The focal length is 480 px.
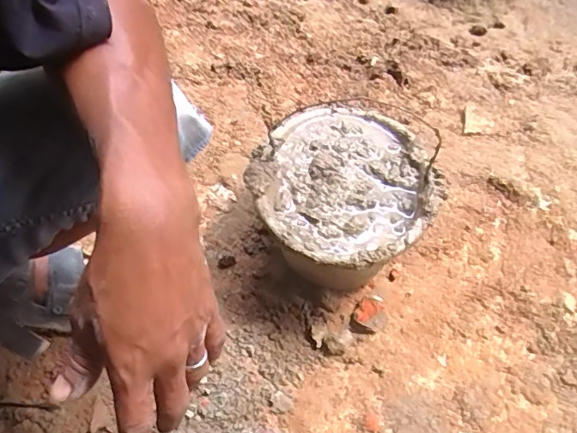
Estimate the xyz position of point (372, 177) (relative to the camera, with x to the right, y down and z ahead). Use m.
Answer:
(0.104, -0.048, 0.591)

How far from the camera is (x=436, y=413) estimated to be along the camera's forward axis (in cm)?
56.9

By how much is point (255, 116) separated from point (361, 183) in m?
0.305

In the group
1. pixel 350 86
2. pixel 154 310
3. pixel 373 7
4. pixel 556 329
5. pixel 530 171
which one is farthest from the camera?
pixel 373 7

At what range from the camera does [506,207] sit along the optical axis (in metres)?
0.731

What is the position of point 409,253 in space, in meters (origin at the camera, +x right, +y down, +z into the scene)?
(0.174, 0.053, 0.690)

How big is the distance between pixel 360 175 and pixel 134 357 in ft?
1.302

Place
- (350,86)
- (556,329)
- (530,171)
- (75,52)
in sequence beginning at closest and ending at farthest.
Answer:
(75,52), (556,329), (530,171), (350,86)

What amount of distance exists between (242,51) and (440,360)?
2.093ft

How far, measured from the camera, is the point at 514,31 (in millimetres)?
1122

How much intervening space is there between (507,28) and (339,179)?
806 mm

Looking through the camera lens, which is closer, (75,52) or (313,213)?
(75,52)

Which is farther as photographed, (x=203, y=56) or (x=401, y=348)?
(x=203, y=56)

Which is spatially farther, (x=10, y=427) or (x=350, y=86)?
(x=350, y=86)

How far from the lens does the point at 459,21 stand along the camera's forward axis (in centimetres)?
111.5

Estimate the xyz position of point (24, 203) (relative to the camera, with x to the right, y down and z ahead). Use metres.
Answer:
(-0.200, -0.010, 0.363)

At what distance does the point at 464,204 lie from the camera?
0.737 m

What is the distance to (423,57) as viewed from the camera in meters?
0.947

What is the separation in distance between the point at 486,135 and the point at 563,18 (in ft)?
1.982

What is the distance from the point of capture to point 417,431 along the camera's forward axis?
1.826ft

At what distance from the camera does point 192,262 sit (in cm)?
27.5

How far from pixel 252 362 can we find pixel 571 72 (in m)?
0.959

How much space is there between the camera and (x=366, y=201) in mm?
574
